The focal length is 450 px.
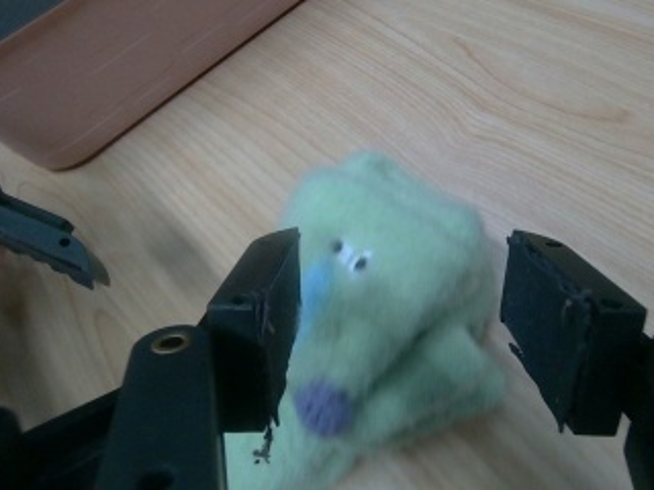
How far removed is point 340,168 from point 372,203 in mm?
29

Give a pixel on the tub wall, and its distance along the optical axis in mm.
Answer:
(119, 78), 245 mm

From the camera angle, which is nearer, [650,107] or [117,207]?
[650,107]

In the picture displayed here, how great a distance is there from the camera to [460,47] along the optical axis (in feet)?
0.757

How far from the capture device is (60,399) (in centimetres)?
19.4

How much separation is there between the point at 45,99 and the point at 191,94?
0.241 ft

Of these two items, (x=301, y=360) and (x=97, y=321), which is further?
(x=97, y=321)

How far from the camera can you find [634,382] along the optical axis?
6.6 centimetres

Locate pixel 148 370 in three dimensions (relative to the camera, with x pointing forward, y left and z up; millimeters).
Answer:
(63, 24, -17)

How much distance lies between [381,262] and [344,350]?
0.024 meters

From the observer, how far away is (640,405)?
0.063 meters

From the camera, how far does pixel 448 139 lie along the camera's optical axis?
0.204 meters

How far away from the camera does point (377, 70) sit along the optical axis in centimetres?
23.9

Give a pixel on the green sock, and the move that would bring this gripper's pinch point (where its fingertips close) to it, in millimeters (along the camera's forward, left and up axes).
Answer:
(387, 307), offset (-6, 2, -8)

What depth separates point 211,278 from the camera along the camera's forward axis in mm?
202

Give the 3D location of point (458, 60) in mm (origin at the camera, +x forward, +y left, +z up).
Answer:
(227, -69, 97)

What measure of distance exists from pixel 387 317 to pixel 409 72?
0.169 m

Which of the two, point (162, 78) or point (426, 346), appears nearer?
point (426, 346)

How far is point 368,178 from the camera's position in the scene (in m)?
0.139
